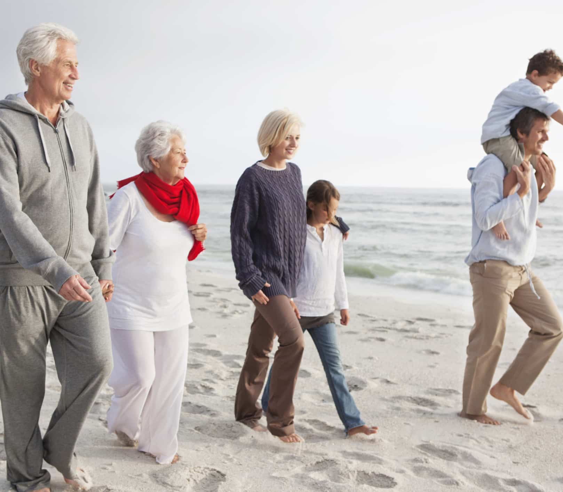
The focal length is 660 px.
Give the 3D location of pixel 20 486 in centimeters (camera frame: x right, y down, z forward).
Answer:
(-114, 105, 289)

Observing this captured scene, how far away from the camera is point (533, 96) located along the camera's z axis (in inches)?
167

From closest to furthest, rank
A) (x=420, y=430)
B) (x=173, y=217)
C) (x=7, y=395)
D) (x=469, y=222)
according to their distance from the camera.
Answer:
(x=7, y=395), (x=173, y=217), (x=420, y=430), (x=469, y=222)

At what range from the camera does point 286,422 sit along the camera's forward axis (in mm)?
3920

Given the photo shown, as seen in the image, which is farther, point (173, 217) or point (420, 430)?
point (420, 430)

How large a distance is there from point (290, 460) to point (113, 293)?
130 centimetres

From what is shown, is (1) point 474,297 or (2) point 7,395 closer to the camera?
(2) point 7,395

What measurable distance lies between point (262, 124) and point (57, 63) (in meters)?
1.47

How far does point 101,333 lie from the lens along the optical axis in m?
2.89

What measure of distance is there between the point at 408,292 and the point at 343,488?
7987mm

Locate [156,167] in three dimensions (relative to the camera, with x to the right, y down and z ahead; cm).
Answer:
(-66, -42, 351)

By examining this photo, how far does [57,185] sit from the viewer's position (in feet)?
9.00

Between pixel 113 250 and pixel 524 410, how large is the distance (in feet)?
9.51

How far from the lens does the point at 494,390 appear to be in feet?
14.9

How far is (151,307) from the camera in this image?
3.41 m

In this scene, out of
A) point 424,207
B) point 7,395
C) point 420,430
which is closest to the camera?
point 7,395

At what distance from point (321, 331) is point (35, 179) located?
2.00m

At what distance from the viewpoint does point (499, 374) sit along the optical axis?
5520 millimetres

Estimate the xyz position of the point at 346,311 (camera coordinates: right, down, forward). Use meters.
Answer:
(0.42, 0.42, 4.26)

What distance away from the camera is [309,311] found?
4012 millimetres

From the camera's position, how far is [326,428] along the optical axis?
4.17m

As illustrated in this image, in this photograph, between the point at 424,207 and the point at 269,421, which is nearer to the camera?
the point at 269,421

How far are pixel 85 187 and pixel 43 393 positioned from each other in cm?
93
